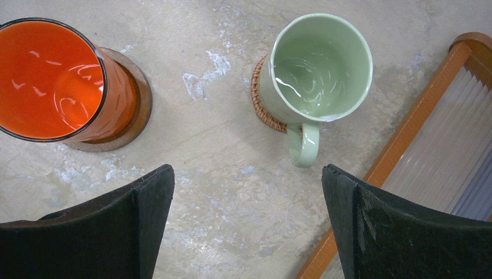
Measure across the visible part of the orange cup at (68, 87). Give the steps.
Actual span ≈ 8.2 cm
Edges: (68, 26), (68, 141)
Span in pixels = 141 - 26 = 115 px
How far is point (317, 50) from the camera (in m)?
0.25
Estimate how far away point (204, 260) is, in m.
0.28
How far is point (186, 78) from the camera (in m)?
0.28
